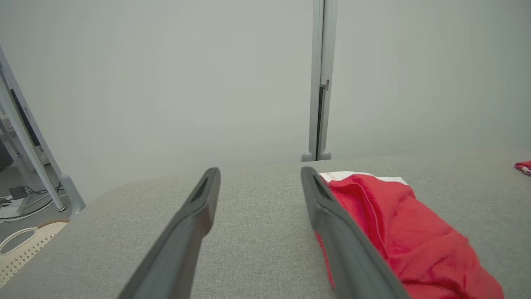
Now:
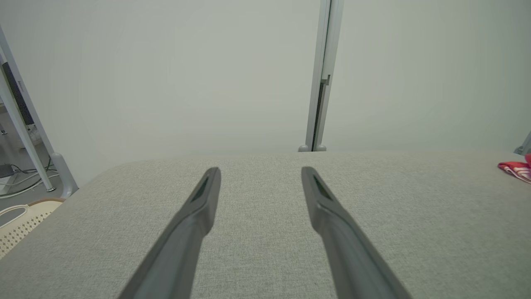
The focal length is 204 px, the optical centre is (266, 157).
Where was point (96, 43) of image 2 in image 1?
[95, 66]
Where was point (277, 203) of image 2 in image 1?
[272, 223]
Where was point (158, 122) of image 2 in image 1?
[159, 138]
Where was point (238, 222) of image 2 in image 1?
[229, 247]
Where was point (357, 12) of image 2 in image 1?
[352, 14]
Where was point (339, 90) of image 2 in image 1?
[339, 95]
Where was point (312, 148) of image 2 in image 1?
[316, 157]
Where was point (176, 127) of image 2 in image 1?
[178, 142]
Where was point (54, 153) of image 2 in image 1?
[62, 175]
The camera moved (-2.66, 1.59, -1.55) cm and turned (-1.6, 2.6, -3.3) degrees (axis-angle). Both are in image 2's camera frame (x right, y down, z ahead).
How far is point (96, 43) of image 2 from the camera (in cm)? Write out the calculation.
Same point in image 1: (95, 66)
Lens distortion: too large to triangulate
Estimated depth ~ 60.2 cm
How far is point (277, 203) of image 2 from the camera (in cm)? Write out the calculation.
Same point in image 1: (272, 223)
Lens distortion: small
Without the rotation = (272, 223) rotated by (1.6, -2.6, 3.3) degrees = (259, 217)
Parallax in x = 259 - 277 = -18 px
Pixels from centre = 259 - 266 = -7 px
Depth = (focal length * move right - pixels from centre * move ahead) / parallax = (204 * (-2.66) - (-7) * (-1.55)) / (-18) = (-542.64 - 10.85) / (-18) = -553.49 / (-18) = 30.7 cm
